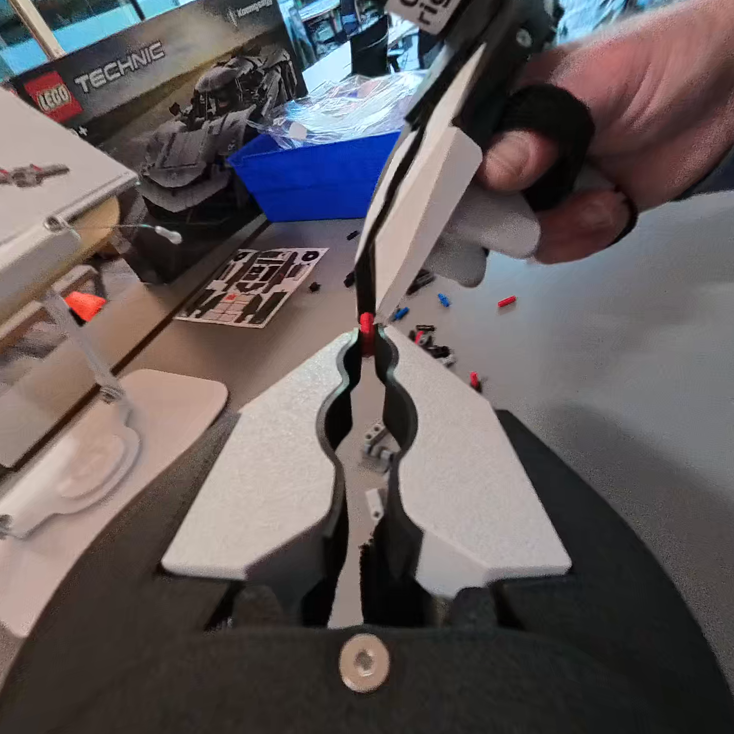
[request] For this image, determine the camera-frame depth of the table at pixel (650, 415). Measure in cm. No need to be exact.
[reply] ~25 cm
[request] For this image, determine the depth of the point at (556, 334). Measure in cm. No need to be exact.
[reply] ~31 cm
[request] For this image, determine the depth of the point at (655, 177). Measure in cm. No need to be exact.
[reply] ~19 cm
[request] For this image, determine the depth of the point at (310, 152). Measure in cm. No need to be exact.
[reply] ~50 cm
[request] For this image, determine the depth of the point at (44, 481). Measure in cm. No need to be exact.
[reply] ~37 cm
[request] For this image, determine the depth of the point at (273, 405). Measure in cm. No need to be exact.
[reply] ~10 cm
